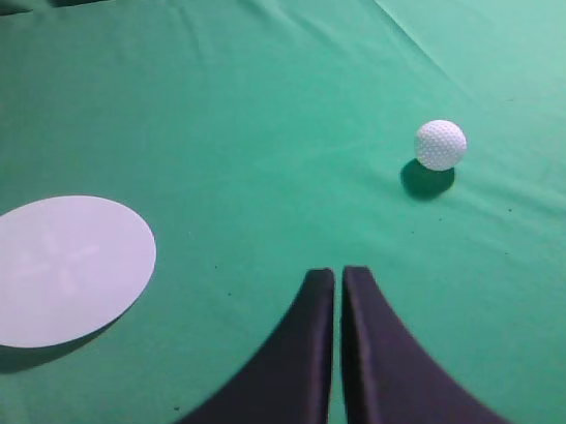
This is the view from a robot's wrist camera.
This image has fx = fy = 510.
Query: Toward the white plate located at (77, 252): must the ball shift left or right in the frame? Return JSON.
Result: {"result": "left"}
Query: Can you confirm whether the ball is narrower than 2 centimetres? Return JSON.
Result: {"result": false}
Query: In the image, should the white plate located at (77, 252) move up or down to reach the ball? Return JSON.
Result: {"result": "up"}
